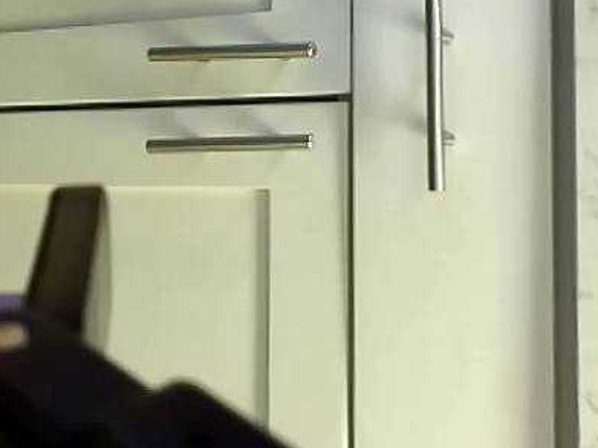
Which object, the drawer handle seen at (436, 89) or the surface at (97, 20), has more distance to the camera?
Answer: surface at (97, 20)
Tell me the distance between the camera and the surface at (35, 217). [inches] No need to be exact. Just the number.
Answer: 41
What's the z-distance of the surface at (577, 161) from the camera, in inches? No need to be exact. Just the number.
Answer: 32
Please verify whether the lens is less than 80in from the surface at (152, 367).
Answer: Yes.
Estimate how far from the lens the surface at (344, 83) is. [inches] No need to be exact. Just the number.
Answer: 35
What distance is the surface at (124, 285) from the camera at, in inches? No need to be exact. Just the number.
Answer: 39
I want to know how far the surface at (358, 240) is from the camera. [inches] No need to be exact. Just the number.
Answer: 35
